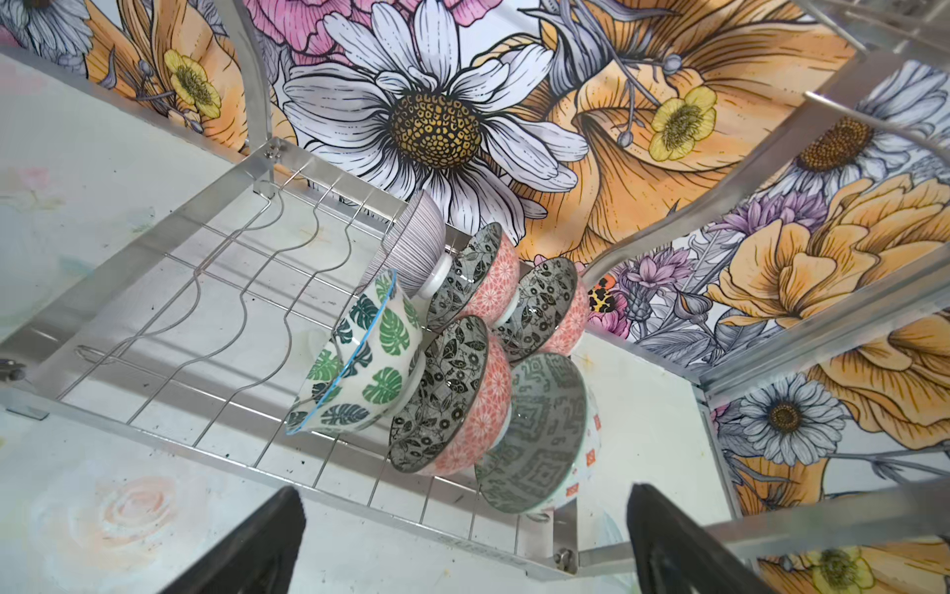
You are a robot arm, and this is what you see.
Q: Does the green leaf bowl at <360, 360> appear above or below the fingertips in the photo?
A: above
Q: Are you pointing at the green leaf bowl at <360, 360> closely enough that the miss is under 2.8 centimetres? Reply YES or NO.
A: NO
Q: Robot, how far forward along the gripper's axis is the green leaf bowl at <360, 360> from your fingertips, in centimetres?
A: 9.2
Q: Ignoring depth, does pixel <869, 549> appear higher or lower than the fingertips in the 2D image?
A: lower
